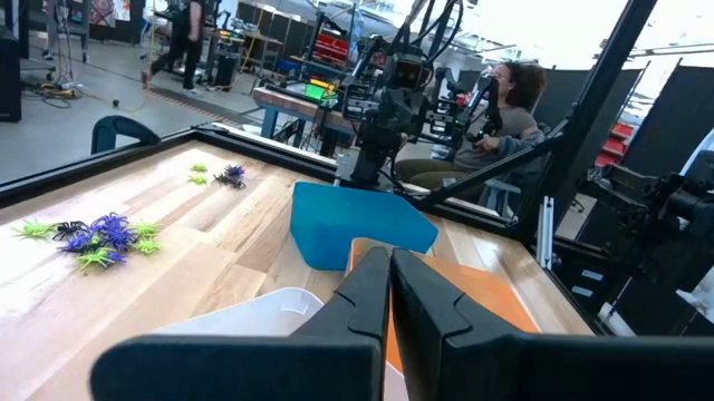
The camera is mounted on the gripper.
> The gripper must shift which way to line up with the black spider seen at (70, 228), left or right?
left
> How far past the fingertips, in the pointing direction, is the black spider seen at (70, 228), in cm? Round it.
24 cm
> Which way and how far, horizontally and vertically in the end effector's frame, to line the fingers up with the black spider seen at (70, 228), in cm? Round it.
left: 31 cm, down: 10 cm
